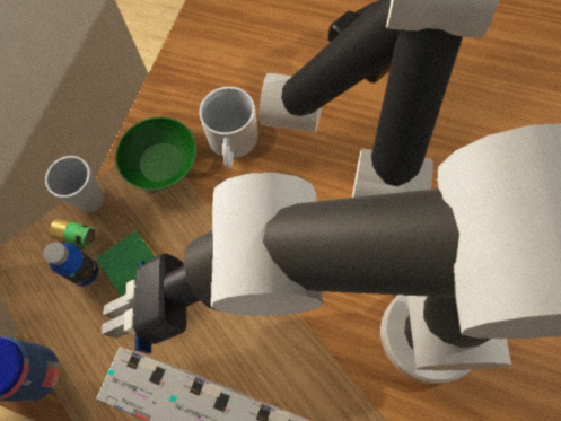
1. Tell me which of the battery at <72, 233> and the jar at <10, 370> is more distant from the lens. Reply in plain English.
Depth comparison of the battery at <72, 233> and the jar at <10, 370>: the farther is the battery.
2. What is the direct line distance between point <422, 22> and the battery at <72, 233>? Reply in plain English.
distance from point <422, 22> to the battery at <72, 233> is roughly 58.2 cm
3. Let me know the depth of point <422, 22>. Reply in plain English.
Measured from the camera, point <422, 22> is 45.7 cm away.
